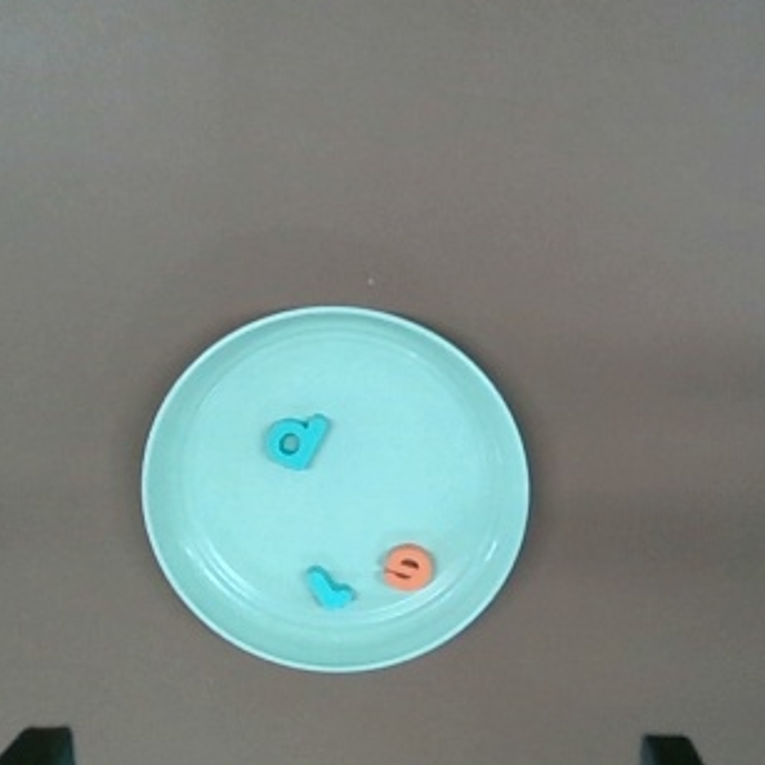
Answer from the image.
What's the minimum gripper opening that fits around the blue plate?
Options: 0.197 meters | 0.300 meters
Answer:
0.197 meters
